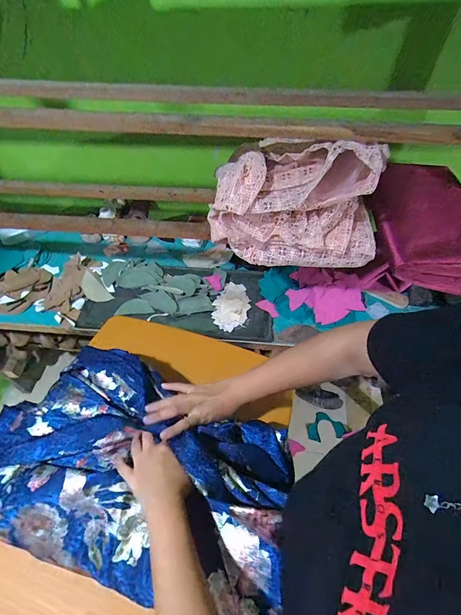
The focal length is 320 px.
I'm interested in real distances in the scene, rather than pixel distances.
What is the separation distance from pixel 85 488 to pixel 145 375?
0.195 m

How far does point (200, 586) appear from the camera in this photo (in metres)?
0.319

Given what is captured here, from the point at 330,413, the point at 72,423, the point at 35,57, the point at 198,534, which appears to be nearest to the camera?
the point at 198,534

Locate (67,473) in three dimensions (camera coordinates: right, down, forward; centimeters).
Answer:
(-23.0, 23.3, 45.1)

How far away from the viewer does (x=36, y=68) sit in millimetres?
823

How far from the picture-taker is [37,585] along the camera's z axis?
0.470 meters

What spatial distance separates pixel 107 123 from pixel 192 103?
0.616 ft

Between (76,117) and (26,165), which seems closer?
(76,117)

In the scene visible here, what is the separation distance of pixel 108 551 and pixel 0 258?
936 millimetres

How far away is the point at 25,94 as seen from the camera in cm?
66.1

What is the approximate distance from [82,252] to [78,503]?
0.796 metres

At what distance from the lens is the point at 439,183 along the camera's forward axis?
27.41 inches

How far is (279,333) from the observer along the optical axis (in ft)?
2.814

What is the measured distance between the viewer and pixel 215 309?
2.894ft

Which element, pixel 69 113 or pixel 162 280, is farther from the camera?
pixel 162 280

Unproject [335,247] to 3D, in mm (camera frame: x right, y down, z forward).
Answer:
(197, -113, 602)

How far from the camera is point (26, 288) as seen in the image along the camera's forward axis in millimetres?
938

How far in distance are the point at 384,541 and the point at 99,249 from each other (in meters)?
1.054

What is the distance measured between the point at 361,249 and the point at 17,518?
70.6 cm

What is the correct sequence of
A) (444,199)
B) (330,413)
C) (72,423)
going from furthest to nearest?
1. (330,413)
2. (444,199)
3. (72,423)

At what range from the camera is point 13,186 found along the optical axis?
2.786ft

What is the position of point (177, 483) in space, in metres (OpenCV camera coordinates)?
(-0.068, 0.225, 0.411)

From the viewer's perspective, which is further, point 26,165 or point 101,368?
point 26,165
